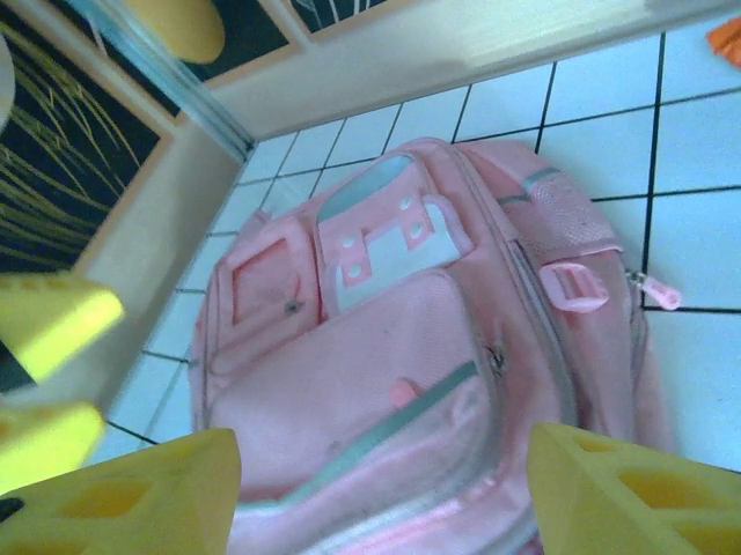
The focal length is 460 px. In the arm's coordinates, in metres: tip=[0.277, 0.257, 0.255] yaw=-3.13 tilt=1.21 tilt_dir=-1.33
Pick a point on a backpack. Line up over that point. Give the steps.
Backpack: at (382, 335)
Where the gripper would land: below the image
Gap right in the image ≈ -0.076 m
Gap up in the image ≈ 0.126 m
Image right, in the arm's axes = (cos(yaw), sin(yaw)) = (cos(-3.13), sin(-3.13)) = (-1.000, -0.012)
Image up, in the arm's axes = (-sin(yaw), cos(yaw)) = (0.012, -1.000)
Move = gap right · image right + gap up · image up = -0.076 · (-1.000, -0.012) + 0.126 · (0.012, -1.000) = (0.078, -0.125) m
Goal = tip + move = (0.277, 0.257) + (0.078, -0.125) = (0.355, 0.132) m
Length of the move = √(0.078² + (-0.125)²) = 0.147 m
Lined up before the move (within 0.02 m)? 0.147 ≥ 0.02, so no
